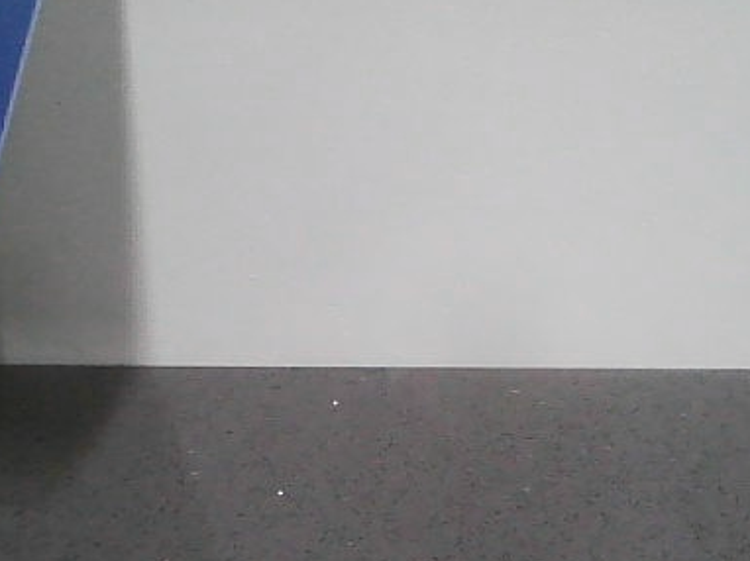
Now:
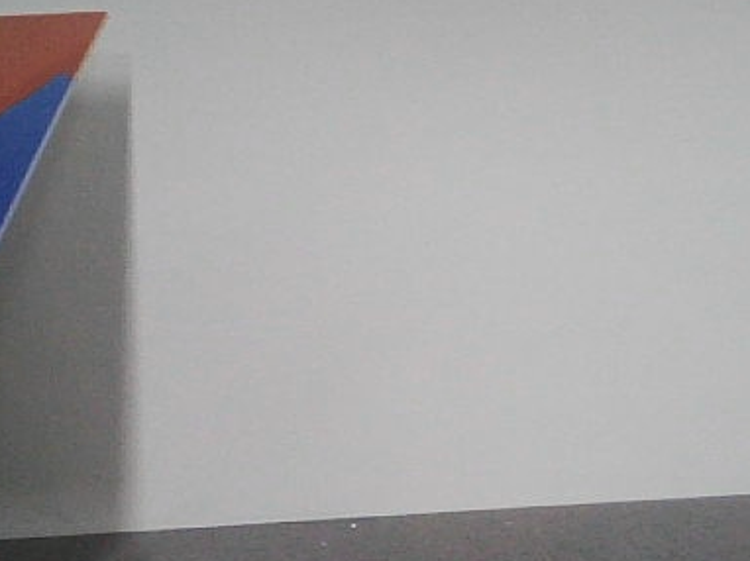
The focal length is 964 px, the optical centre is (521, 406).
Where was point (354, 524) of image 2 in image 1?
[363, 377]
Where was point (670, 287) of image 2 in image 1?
[699, 161]
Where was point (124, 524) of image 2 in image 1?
[138, 358]
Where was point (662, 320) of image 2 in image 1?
[686, 195]
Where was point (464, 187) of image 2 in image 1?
[487, 41]
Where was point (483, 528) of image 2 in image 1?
[490, 397]
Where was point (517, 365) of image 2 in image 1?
[532, 232]
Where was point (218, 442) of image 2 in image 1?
[227, 289]
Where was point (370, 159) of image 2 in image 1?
[384, 3]
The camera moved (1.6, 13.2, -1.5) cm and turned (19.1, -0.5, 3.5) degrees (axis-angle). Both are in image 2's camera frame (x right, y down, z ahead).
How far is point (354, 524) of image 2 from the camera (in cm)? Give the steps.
In image 1: (363, 377)
Lens distortion: small
Corrected for the turn = (363, 377) rotated by (-19.1, 0.5, -3.5) degrees = (373, 717)
Shift in y = 717 - 524 = 193 px
Pixels from centre = 717 - 406 = 311 px
Depth = (focal length * move down - pixels from centre * move ahead) / shift = (964 * 13.2 - 311 * (-1.5)) / 193 = (12724.8 - (-466.5)) / 193 = 13191.3 / 193 = 68.3 cm
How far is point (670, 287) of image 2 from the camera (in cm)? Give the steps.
In image 1: (699, 161)
Lens distortion: small
Corrected for the turn = (699, 161) rotated by (-19.1, 0.5, -3.5) degrees = (697, 477)
Shift in y = 477 - 287 = 190 px
Pixels from centre = 477 - 406 = 71 px
Depth = (focal length * move down - pixels from centre * move ahead) / shift = (964 * 13.2 - 71 * (-1.5)) / 190 = (12724.8 - (-106.5)) / 190 = 12831.3 / 190 = 67.5 cm
